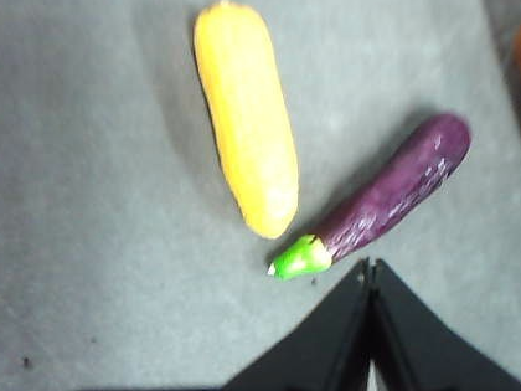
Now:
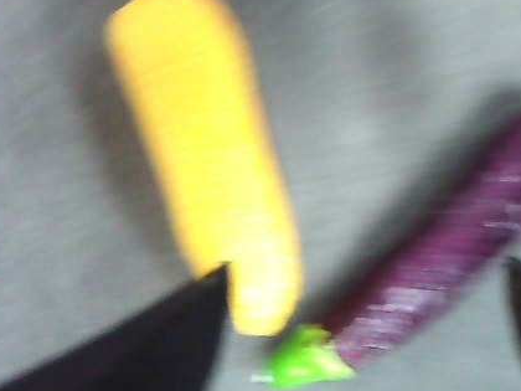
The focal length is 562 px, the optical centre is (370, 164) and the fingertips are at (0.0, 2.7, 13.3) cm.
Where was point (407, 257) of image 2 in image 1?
[371, 187]
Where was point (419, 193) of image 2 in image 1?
[369, 163]
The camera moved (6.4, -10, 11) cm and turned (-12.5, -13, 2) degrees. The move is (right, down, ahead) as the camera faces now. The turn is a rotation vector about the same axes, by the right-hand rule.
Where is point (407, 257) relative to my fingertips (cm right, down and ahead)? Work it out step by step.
Same point in image 1: (371, 187)
Lens distortion: small
With the camera's turn undone = (371, 187) rotated by (12.5, 13, -2) degrees = (501, 59)
Parallax in y = 59 − 257 = -198 px
Pixels from centre = 59 − 164 = -105 px
Depth = (focal length × move down − pixels from centre × move ahead) / parallax = (562 × (-10) − (-105) × 11) / (-198) = (-5620 − (-1155)) / (-198) = -4465 / (-198) = 22.6 cm
Right of the camera = (x − centre x) × depth / focal length = (407 − 370) × 22.6 / 562 = 1.5 cm
Down from the camera = (y − centre y) × depth / focal length = (257 − 164) × 22.6 / 562 = 3.7 cm
Offset = (right, down, depth) − fingertips = (1.5, 3.7, 22.6) − (0.0, 2.7, 13.3) = (1.5, 1.0, 9.3) cm
Between the fingers? no
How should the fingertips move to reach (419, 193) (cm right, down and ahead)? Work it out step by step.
Same point in image 1: (369, 163)
Lens distortion: small
With the camera's turn undone = (369, 163) rotated by (12.5, 13, -2) degrees = (499, 34)
Parallax in y = 34 − 193 = -159 px
Pixels from centre = 34 − 164 = -130 px
Depth = (focal length × move down − pixels from centre × move ahead) / parallax = (562 × (-10) − (-130) × 11) / (-159) = (-5620 − (-1430)) / (-159) = -4190 / (-159) = 26.4 cm
Right of the camera = (x − centre x) × depth / focal length = (419 − 370) × 26.4 / 562 = 2.3 cm
Down from the camera = (y − centre y) × depth / focal length = (193 − 164) × 26.4 / 562 = 1.4 cm
Offset = (right, down, depth) − fingertips = (2.3, 1.4, 26.4) − (0.0, 2.7, 13.3) = (2.3, -1.3, 13.1) cm
Between the fingers? no
